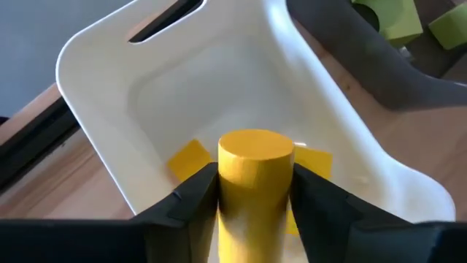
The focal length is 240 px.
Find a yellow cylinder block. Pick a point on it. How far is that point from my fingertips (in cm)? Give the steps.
Where the fingertips would meet: at (257, 175), depth ≈ 11.0 cm
Yellow cylinder block: at (255, 172), depth ≈ 8.1 cm
Forward = object depth - fingertip depth = 8.1 - 11.0 = -2.9 cm
Right of the fingertips ≈ -0.3 cm
Down from the fingertips ≈ -0.6 cm
Total distance = sqrt(forward^2 + right^2 + down^2) = sqrt((-2.9)^2 + (-0.3)^2 + (-0.6)^2) = 3.0 cm
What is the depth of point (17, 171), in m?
0.186
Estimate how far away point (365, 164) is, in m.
0.175
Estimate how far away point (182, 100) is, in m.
0.201
